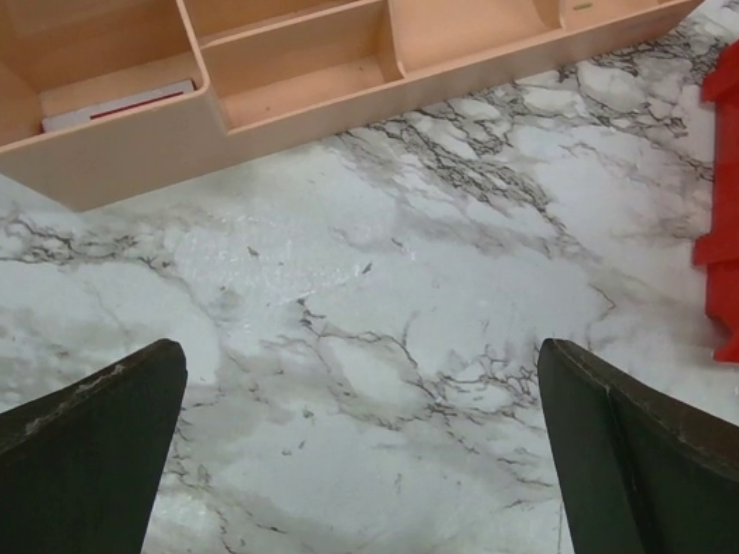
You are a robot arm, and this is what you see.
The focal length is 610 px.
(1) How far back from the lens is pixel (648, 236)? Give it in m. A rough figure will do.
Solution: About 0.31 m
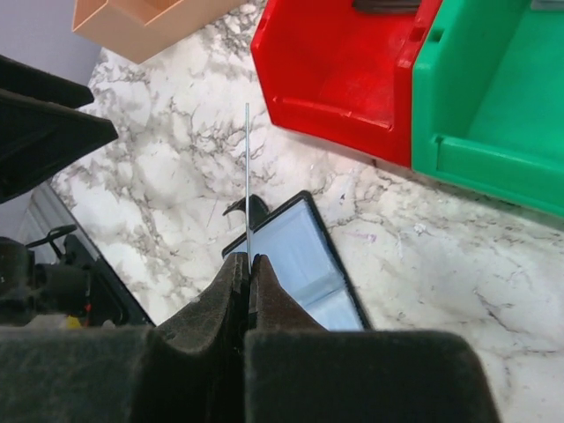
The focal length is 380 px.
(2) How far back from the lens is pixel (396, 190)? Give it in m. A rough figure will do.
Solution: About 0.26 m
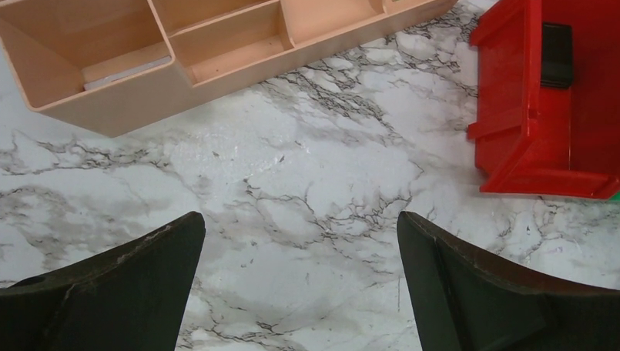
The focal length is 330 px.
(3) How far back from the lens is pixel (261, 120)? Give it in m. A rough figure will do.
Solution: About 0.29 m
